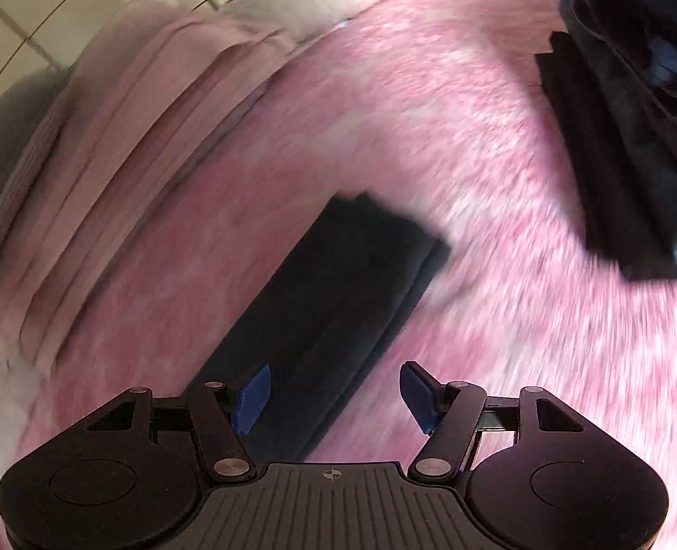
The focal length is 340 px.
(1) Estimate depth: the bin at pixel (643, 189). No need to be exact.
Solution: The camera can't see the bin from here.
